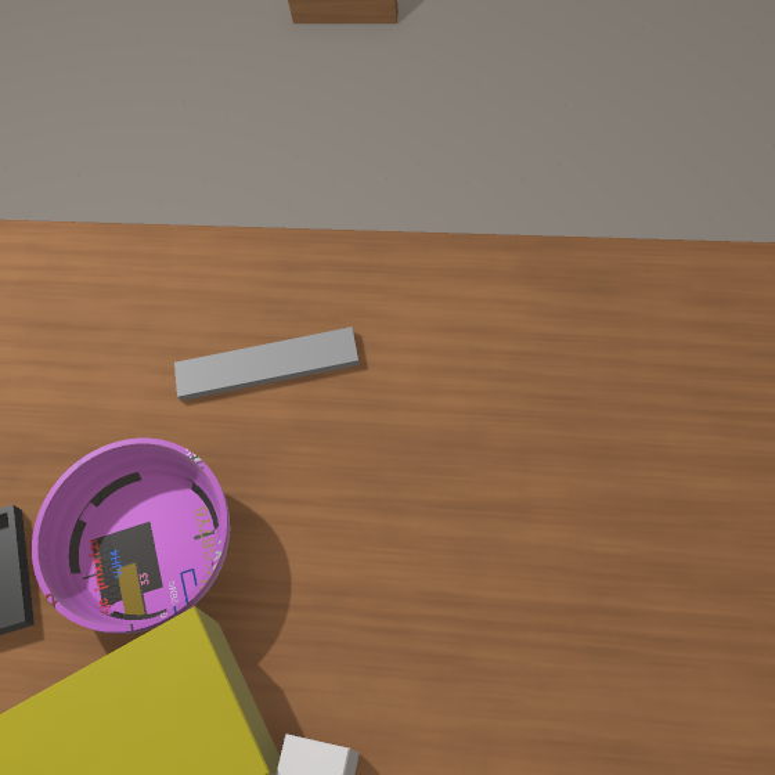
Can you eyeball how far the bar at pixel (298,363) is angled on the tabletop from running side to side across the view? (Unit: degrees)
10°
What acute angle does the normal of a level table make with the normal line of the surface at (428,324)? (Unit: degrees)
0°
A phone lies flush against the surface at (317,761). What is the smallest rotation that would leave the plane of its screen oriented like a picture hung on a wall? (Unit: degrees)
90°
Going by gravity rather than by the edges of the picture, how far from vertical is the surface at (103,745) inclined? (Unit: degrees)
90°
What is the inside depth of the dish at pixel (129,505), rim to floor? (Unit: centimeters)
2.9 cm
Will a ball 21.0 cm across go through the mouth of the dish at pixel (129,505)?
no
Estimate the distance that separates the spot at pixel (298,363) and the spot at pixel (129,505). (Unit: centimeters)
13.3 cm
